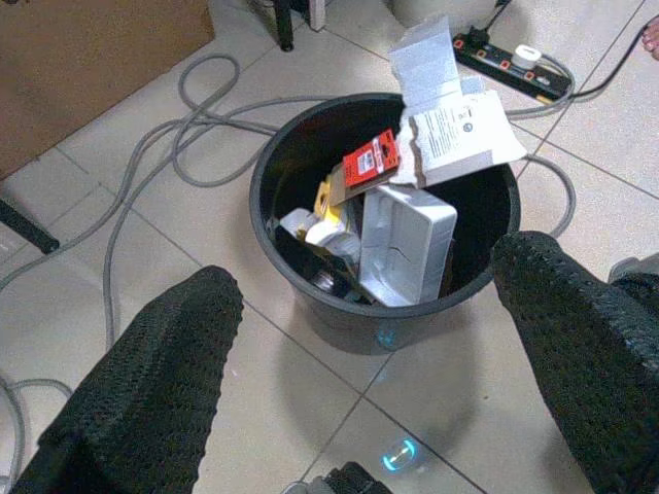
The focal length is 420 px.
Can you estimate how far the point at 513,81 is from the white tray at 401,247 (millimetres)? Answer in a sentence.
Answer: From the white tray at 401,247 to the point at 513,81 it is 547 millimeters.
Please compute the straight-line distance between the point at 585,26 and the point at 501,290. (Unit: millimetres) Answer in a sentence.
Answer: The Euclidean distance from the point at 585,26 to the point at 501,290 measures 1030 millimeters.
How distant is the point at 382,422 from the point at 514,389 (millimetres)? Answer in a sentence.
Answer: The real-world distance between the point at 514,389 and the point at 382,422 is approximately 175 millimeters.
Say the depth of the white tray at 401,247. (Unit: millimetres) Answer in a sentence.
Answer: By my estimate, the white tray at 401,247 is 426 millimeters from the camera.
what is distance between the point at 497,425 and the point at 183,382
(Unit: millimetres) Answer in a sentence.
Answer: The segment joining the point at 497,425 and the point at 183,382 has a length of 537 millimeters.
